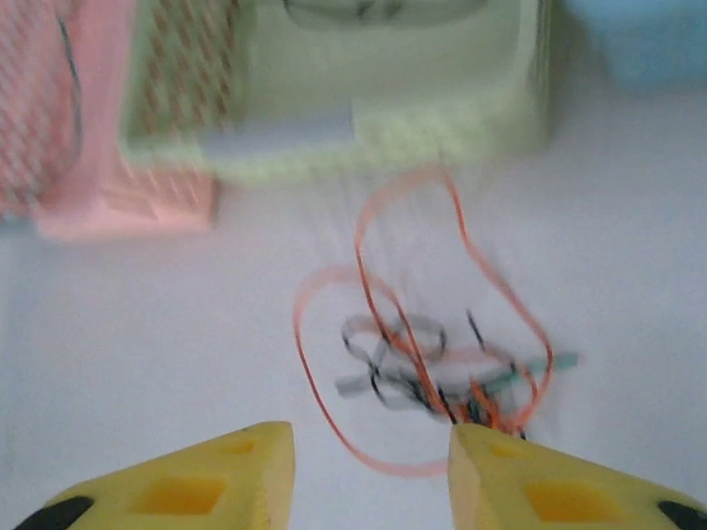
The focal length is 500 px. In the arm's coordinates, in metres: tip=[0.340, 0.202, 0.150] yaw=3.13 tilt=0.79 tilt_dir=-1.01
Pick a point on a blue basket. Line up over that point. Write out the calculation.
Blue basket: at (668, 22)
Spot straight below the gripper: (527, 393)
Error right in the picture ≈ 0.062 m
Error up in the picture ≈ 0.120 m
Picture right, in the arm's axes = (cos(yaw), sin(yaw)) = (cos(3.13), sin(3.13)) = (-1.000, 0.012)
Picture up, in the arm's axes = (-sin(yaw), cos(yaw)) = (-0.012, -1.000)
Move = error right · picture right + error up · picture up = 0.062 · (-1.000, 0.012) + 0.120 · (-0.012, -1.000) = (-0.063, -0.119) m
Goal = tip + move = (0.340, 0.202) + (-0.063, -0.119) = (0.277, 0.083) m
Length of the move = √((-0.063)² + (-0.119)²) = 0.135 m
Already lined up (within 0.02 m)? 0.135 ≥ 0.02, so no
